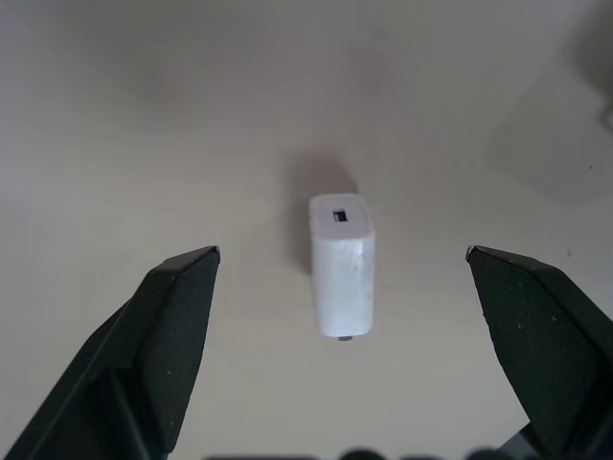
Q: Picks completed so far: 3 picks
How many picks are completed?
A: 3 picks
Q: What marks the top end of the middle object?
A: A small dark square opening
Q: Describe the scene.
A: A small white boxy object with rounded edges sits on a plain, pale surface. Dark gripper fingers reach in from the lower left and lower right, on either side of it. Soft shadows fall across the surface.
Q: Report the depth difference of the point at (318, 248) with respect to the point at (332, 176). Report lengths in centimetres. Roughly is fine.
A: -2 cm
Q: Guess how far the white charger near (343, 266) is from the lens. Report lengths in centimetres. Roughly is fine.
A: 13 cm
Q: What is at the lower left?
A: A black gripper finger
